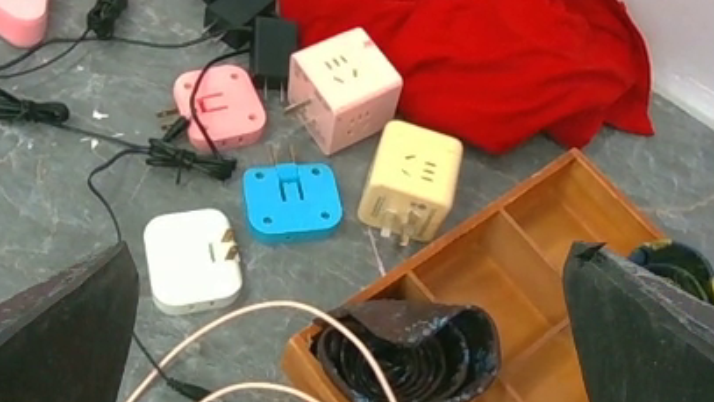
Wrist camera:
The true width of the blue plug at (292, 193) is 64 mm.
The straight-line distance between the white plug at (188, 237) and the blue plug at (292, 193) is 77 mm.
The white plug at (188, 237) is at a depth of 488 mm.
As far as I can tell, the black adapter at (276, 32) is 573 mm from the camera.
